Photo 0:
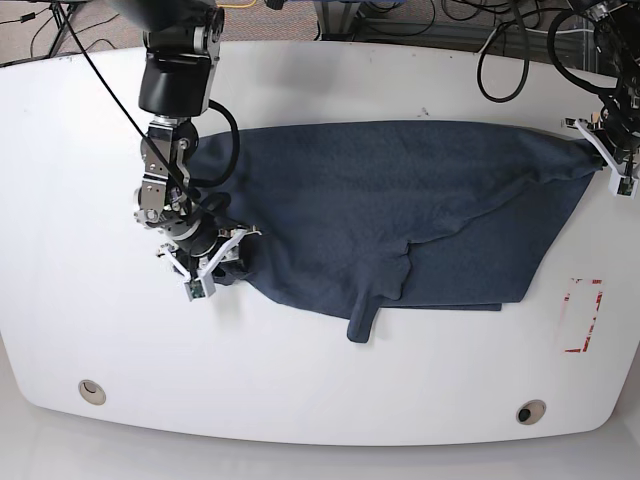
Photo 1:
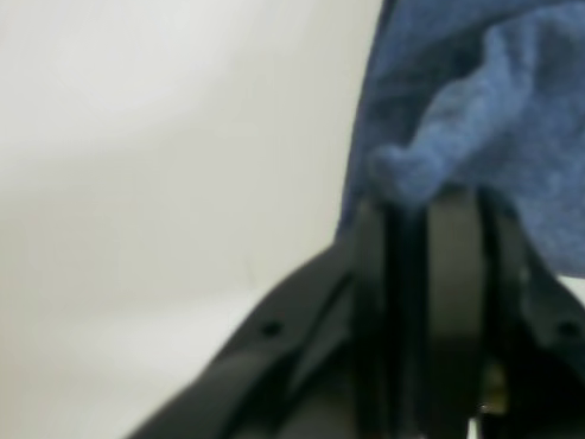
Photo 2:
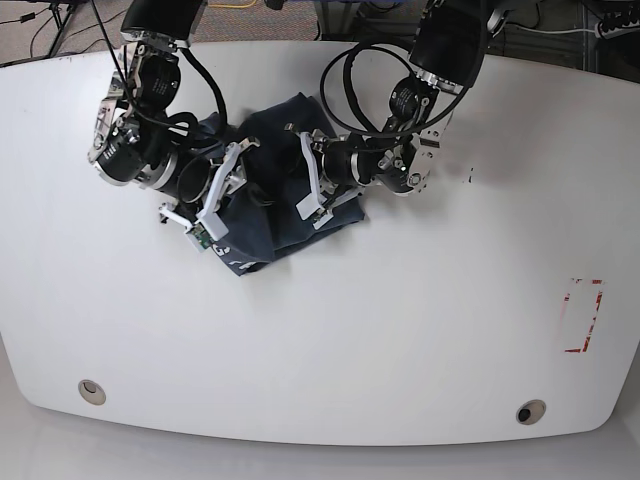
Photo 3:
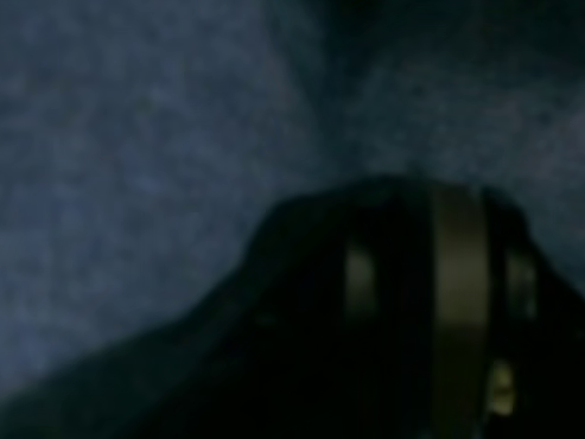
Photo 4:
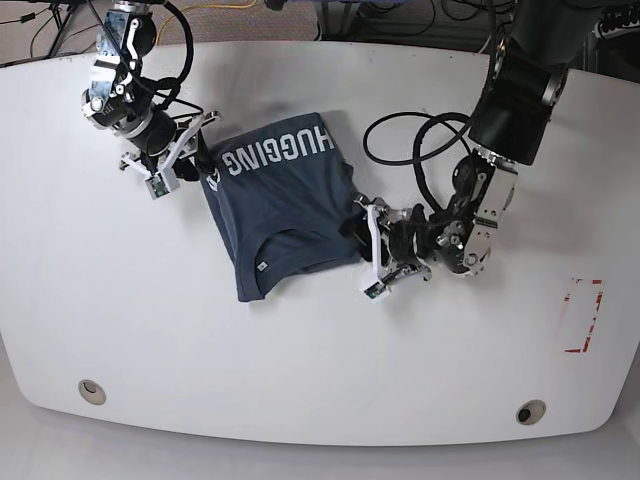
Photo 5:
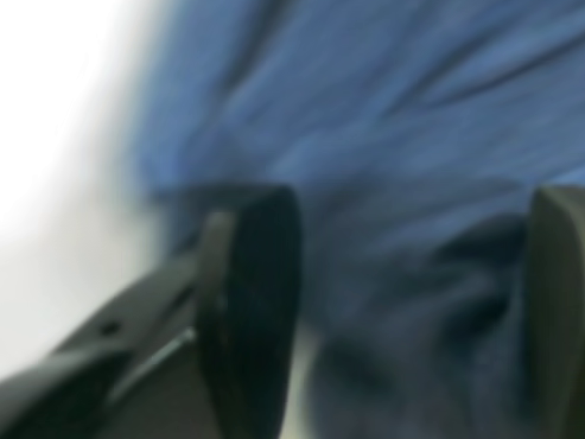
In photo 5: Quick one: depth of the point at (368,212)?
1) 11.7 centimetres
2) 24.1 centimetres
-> 1
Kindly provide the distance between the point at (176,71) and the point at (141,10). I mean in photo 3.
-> 0.9 centimetres
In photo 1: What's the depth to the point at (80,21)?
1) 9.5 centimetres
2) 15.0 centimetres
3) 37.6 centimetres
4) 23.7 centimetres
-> 4
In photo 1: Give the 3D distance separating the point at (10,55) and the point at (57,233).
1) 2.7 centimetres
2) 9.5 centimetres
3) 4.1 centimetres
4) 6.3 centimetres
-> 4
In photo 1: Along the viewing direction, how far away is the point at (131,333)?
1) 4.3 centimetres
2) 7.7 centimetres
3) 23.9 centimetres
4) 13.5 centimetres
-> 3
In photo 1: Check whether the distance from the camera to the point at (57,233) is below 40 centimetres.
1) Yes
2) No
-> 1
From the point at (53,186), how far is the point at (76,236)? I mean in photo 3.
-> 0.7 centimetres
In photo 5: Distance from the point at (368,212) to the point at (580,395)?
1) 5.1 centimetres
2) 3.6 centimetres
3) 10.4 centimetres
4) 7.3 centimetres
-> 1
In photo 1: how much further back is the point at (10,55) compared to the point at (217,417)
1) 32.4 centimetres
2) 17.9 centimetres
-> 2
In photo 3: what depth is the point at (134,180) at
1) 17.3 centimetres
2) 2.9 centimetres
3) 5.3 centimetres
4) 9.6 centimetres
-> 4
